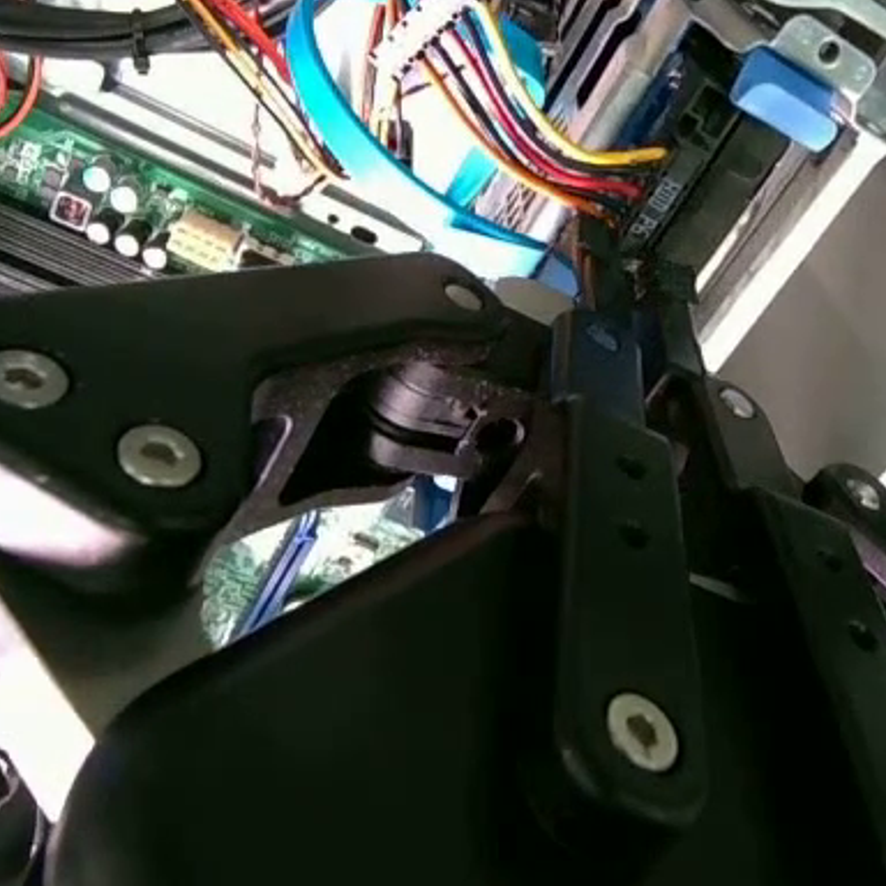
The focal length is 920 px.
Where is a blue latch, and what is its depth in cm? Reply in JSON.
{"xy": [785, 95], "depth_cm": 14.2}
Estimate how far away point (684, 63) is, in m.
0.151
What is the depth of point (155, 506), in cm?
6.6
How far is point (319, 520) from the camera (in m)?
0.362
